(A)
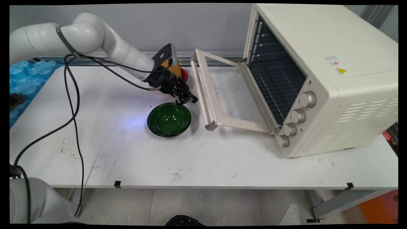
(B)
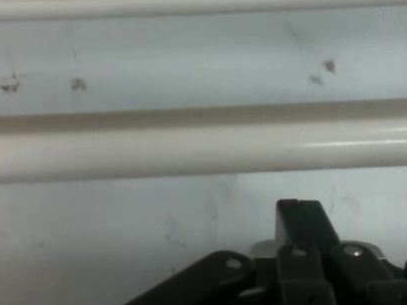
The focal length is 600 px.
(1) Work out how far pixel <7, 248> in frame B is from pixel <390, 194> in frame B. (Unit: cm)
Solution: 18.7
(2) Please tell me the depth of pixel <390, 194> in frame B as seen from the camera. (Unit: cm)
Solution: 29.9
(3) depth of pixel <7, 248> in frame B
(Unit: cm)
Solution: 29.2
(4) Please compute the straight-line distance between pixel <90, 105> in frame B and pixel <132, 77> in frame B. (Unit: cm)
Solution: 2.5
